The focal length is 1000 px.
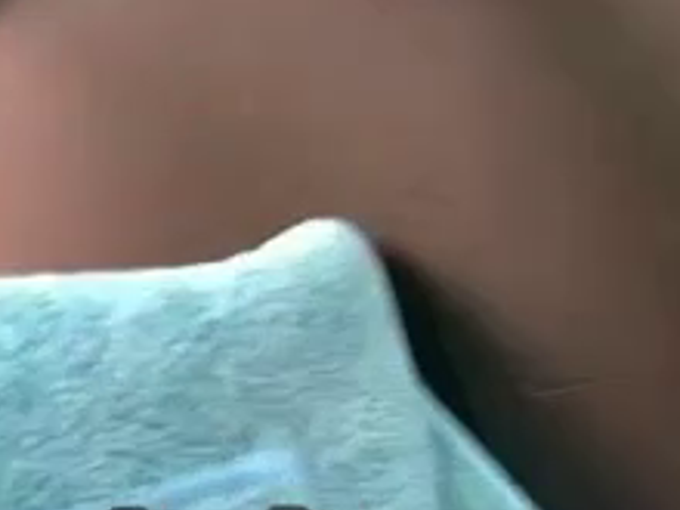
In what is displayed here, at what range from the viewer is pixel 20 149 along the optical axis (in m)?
0.408

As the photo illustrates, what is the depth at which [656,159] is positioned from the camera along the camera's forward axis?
23.1cm

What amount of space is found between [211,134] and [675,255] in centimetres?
15.7

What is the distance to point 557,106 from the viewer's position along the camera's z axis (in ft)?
0.820

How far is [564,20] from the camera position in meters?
0.256

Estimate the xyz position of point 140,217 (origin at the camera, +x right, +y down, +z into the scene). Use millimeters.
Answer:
(-69, -13, 343)

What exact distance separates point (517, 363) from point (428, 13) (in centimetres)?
10.1

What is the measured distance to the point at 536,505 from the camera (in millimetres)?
222

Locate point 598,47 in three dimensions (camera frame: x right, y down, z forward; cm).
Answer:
(5.5, -4.5, 24.8)

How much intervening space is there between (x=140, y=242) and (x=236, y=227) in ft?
0.155

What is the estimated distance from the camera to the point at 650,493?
0.209 meters

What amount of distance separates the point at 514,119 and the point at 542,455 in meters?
0.081

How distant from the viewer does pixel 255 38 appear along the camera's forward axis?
1.076 feet

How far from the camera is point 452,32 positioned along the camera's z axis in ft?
0.907

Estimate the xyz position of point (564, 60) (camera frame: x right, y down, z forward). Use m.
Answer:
(0.049, -0.043, 0.253)

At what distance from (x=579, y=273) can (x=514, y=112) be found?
0.149 feet

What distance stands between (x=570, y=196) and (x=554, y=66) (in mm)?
33

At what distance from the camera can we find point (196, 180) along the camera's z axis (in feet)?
1.075
